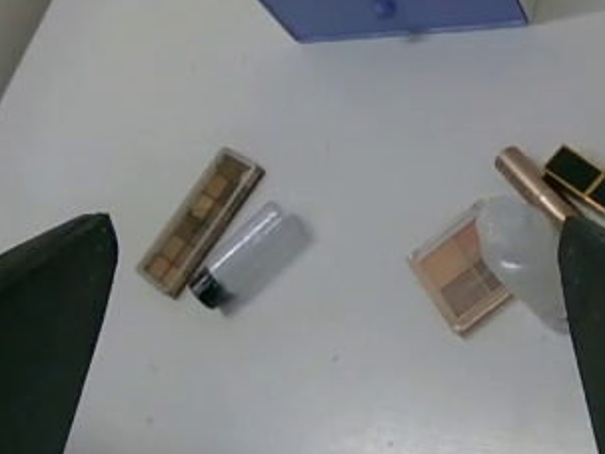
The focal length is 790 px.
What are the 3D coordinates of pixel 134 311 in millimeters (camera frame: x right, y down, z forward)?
(-139, 68, 678)

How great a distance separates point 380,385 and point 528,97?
0.749 ft

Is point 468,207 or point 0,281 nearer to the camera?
point 0,281

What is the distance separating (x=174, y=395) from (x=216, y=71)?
312 millimetres

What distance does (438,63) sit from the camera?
61.6cm

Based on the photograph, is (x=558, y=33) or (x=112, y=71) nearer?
(x=558, y=33)

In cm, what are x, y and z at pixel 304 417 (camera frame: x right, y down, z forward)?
(0.2, 12.6, 54.8)

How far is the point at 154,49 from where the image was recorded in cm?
83.4

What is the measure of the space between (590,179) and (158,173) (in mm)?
406

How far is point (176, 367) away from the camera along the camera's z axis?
0.627 m

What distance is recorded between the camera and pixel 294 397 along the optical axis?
560mm

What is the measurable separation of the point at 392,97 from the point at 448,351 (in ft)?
0.716

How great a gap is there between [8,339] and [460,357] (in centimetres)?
42.1

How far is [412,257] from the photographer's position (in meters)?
0.551

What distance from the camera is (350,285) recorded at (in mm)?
571

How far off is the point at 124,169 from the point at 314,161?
22.1cm

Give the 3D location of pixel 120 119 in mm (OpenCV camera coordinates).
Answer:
(-185, -111, 810)

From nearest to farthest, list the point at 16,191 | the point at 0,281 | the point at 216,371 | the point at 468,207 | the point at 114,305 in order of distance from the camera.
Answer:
1. the point at 0,281
2. the point at 468,207
3. the point at 216,371
4. the point at 114,305
5. the point at 16,191

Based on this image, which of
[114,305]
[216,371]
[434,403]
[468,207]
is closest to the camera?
[434,403]

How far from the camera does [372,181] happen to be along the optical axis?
0.601 metres

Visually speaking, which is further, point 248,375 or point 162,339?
point 162,339

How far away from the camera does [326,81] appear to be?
674 millimetres

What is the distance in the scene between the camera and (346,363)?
21.55 inches
